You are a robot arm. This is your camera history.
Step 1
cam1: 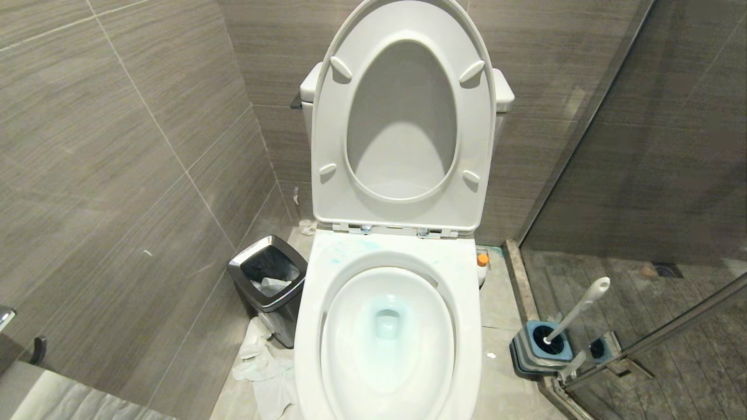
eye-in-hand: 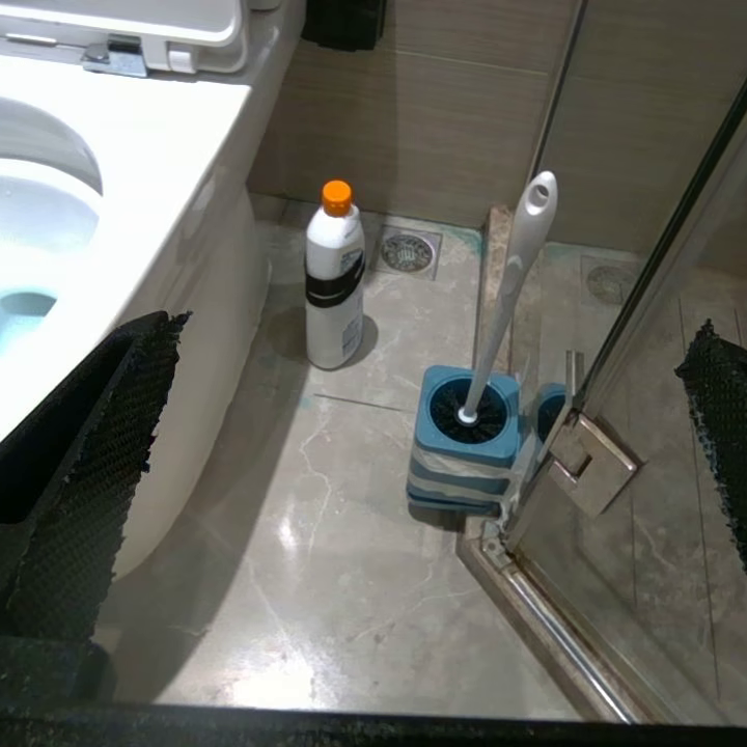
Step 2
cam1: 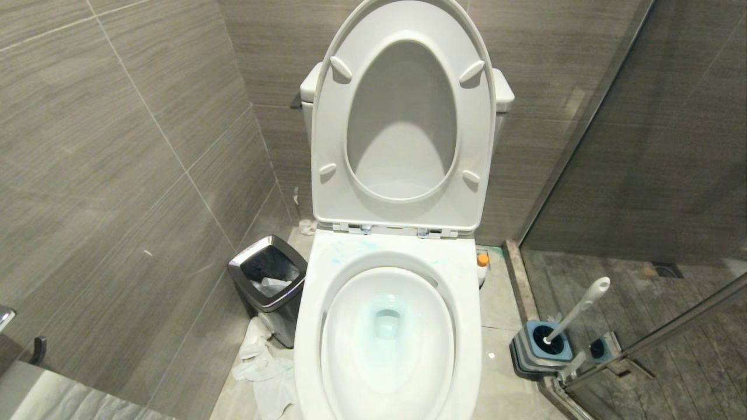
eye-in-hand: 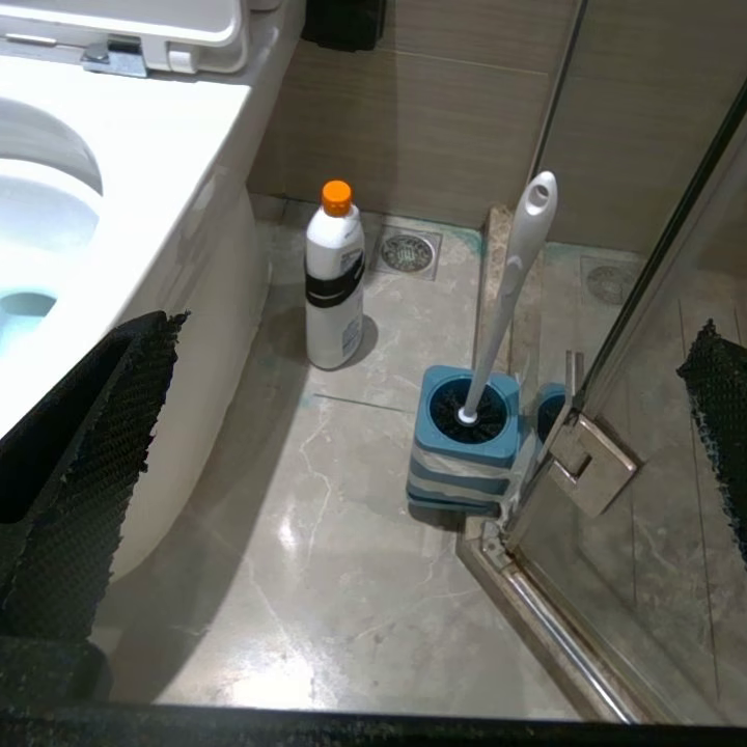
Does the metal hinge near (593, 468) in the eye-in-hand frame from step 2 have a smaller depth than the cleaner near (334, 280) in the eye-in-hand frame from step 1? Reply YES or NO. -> YES
